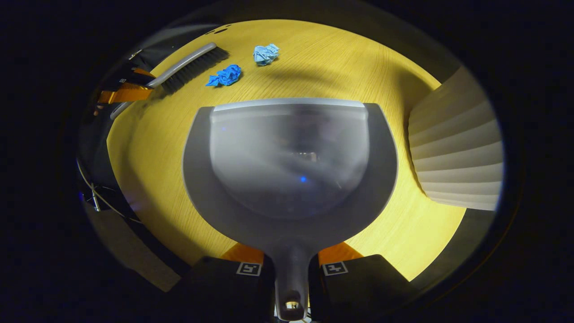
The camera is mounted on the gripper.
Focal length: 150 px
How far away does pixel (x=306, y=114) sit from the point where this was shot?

14.2 centimeters

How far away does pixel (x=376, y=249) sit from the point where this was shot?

13.3 centimeters

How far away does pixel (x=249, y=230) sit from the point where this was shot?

11.3 centimeters

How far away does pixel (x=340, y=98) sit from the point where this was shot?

16.5 centimeters

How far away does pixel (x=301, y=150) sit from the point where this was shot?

15.0 centimeters

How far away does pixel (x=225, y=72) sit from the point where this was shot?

15.1 centimeters

